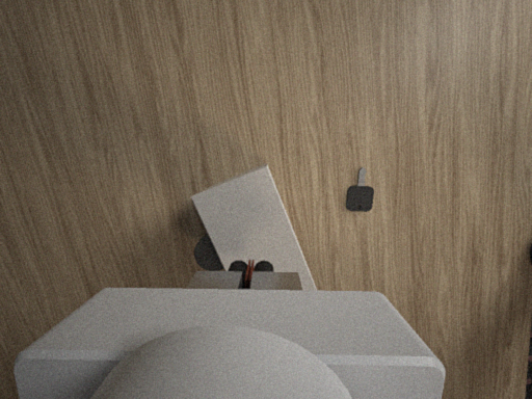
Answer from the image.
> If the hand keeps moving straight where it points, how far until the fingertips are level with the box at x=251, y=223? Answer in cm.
2.6 cm
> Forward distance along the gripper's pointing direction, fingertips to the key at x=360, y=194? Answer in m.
0.114 m
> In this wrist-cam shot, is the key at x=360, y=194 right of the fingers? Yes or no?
yes
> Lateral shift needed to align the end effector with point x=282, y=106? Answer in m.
right: 0.023 m
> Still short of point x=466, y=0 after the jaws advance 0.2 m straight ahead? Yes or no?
no
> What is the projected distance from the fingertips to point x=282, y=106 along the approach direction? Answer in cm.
11.5 cm
